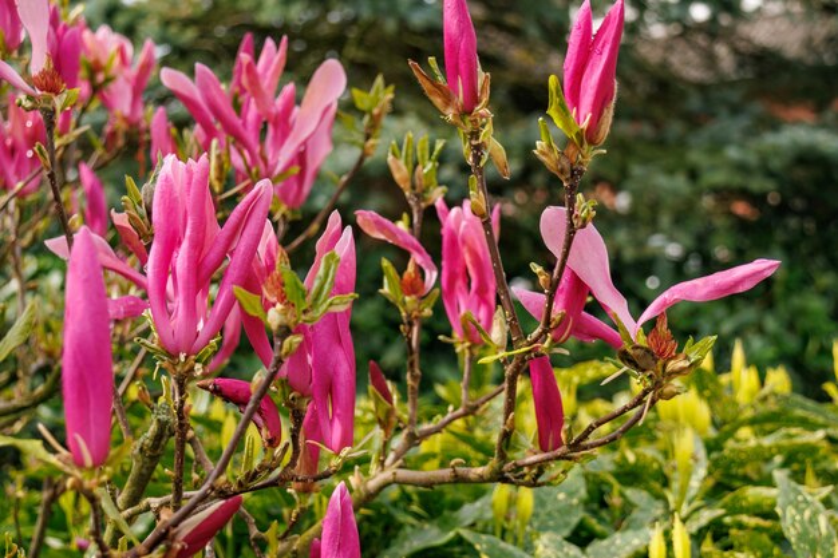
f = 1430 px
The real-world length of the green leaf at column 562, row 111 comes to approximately 0.03 metres.
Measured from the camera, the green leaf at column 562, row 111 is 0.53 metres away.
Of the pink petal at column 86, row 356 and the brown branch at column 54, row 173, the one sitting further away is the brown branch.
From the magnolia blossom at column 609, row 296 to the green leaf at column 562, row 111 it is 0.08 metres.
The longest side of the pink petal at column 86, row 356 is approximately 0.08 metres.
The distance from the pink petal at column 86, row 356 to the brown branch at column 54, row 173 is 0.16 metres.
